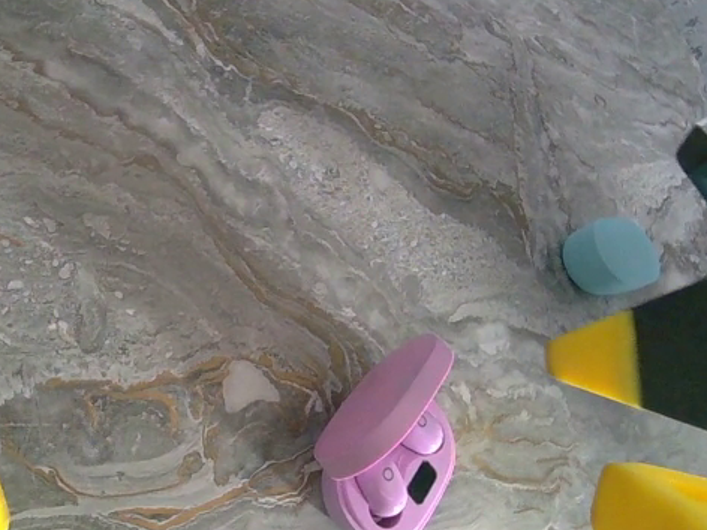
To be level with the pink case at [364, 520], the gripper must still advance 0.07 metres.
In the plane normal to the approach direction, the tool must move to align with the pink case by 0.02 metres right and 0.08 metres down.
